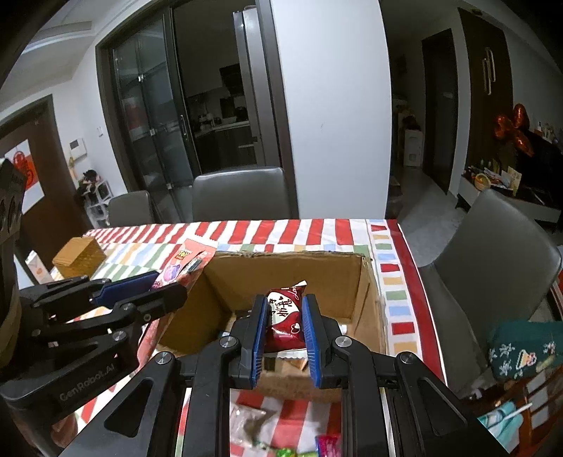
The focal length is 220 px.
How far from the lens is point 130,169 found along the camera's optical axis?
1.560m

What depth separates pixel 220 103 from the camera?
305.1 centimetres

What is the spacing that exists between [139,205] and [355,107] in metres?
1.175

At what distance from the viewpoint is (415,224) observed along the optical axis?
1700 mm

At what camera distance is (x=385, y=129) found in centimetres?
101.4

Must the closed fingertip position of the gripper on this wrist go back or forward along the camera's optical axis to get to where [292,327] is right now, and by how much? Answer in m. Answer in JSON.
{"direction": "back", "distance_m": 0.021}

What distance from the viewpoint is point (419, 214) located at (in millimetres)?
1823

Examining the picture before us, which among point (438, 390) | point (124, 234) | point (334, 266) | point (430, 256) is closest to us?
point (438, 390)

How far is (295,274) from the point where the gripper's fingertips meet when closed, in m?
0.149

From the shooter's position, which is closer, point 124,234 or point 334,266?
point 334,266

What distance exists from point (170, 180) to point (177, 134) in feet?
1.427

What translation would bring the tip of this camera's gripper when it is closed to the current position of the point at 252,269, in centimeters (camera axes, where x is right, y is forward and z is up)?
(-4.3, 15.6, 0.0)

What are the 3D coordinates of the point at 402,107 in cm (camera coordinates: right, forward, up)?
(189.4, 261.8, 216.8)

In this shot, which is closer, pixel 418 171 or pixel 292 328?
pixel 292 328

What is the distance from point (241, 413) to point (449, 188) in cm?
283.2

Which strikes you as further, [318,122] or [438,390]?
[318,122]

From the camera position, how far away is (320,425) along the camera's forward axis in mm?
207

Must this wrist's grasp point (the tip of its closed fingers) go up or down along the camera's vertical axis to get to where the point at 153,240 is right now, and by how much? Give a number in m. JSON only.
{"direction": "up", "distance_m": 0.042}

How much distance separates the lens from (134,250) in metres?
0.595

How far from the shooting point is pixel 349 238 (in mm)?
511

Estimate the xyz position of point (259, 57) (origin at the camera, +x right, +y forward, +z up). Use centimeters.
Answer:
(-15.3, 95.9, 112.8)

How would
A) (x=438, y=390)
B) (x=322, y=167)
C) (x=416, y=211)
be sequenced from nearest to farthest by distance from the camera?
(x=438, y=390)
(x=322, y=167)
(x=416, y=211)

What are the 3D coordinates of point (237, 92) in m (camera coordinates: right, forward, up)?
(-0.778, 2.896, 2.459)

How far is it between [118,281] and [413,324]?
1.307ft

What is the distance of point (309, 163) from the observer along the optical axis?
48.96 inches

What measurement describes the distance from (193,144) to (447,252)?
5.371 feet

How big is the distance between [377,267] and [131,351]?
439 mm
